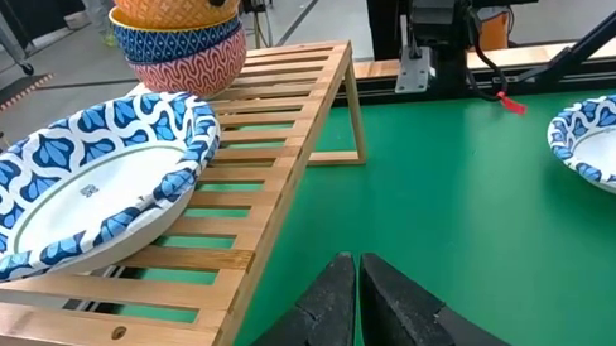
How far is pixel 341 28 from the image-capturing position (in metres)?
3.373

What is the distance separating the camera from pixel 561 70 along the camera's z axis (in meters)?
0.618

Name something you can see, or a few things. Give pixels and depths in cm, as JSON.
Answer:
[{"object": "red patterned bowl", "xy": [192, 70], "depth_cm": 38.4}]

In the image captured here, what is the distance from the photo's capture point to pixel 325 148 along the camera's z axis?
25.14 inches

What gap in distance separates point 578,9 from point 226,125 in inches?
124.87

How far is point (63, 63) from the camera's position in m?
4.453

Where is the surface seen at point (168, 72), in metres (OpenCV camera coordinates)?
(-0.127, -0.091, 0.381)

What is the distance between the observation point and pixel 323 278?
0.286 feet

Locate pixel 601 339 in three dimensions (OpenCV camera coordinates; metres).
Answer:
(0.241, 0.136, 0.317)

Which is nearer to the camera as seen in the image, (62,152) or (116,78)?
(62,152)

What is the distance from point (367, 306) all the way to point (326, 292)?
14 millimetres

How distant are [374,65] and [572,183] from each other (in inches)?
18.82

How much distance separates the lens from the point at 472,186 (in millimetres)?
500

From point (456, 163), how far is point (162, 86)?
374 millimetres

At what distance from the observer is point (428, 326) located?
0.211 feet

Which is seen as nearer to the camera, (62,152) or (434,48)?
(62,152)

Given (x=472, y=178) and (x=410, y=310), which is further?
(x=472, y=178)

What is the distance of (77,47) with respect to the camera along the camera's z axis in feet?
15.885
